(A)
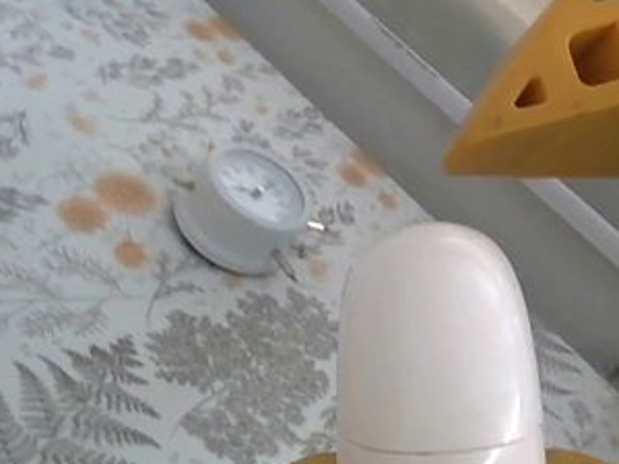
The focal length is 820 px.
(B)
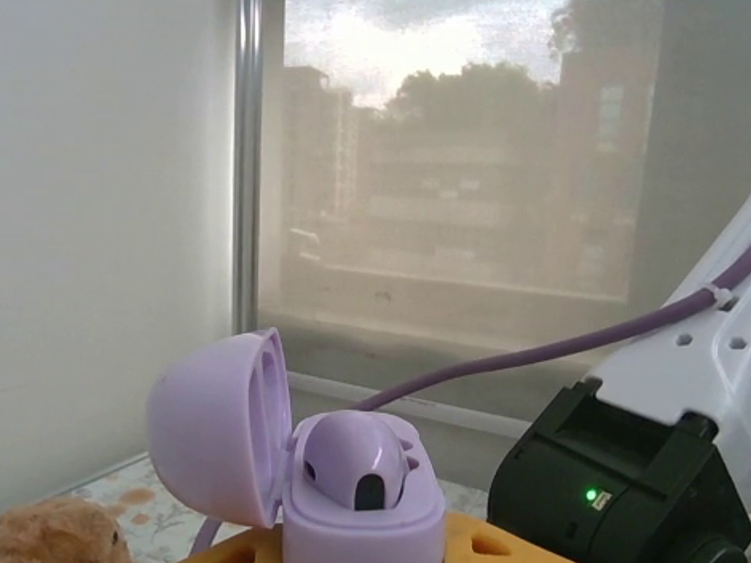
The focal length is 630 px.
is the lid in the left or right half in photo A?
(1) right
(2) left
(1)
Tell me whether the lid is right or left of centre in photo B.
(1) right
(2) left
(2)
